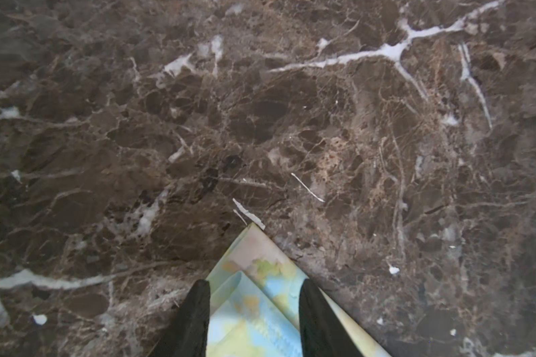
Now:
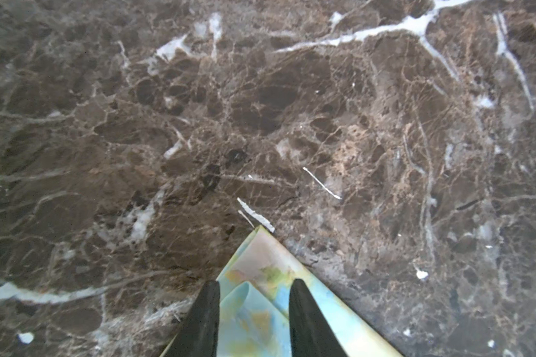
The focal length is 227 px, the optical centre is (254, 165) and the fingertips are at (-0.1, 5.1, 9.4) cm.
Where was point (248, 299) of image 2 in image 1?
[240, 285]
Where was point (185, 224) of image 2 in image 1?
[186, 221]
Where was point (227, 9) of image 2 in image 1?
[228, 33]
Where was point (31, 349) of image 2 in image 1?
[44, 330]
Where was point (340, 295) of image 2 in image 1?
[322, 286]
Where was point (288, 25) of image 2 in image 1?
[280, 48]
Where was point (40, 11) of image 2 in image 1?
[61, 29]
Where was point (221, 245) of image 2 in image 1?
[217, 240]
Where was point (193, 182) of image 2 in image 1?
[194, 183]
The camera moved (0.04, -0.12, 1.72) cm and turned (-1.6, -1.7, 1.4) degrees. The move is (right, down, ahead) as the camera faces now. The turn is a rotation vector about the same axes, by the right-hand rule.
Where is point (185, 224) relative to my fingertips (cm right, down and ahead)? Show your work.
In image 1: (186, 221)
Lens distortion: small, but non-square pixels can throw off triangulation
Depth by eye ≈ 12.0 cm
Right of the camera ≈ -3.7 cm
Down from the camera ≈ 2.9 cm
From the fingertips = (right, down, depth) - fingertips = (-3.7, 2.9, 12.0) - (-0.1, 5.1, 9.4) = (-3.6, -2.2, 2.6) cm
Between the fingers? no
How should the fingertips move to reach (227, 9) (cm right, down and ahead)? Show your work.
In image 1: (228, 33)
Lens distortion: small
With the camera's turn undone = (228, 33) rotated by (1.6, 1.7, -1.4) degrees = (231, 25)
Shift in y = 25 - 9 = 16 px
Pixels from centre = 25 - 165 = -140 px
Depth = (focal length × move down - pixels from centre × move ahead) / shift = (227 × (-0.12) - (-140) × 1.72) / 16 = (-27.24 - (-240.8)) / 16 = 213.56 / 16 = 13.3 cm
Right of the camera ≈ -1.6 cm
Down from the camera ≈ -8.5 cm
From the fingertips = (right, down, depth) - fingertips = (-1.6, -8.5, 13.3) - (-0.1, 5.1, 9.4) = (-1.5, -13.6, 3.9) cm
Between the fingers? no
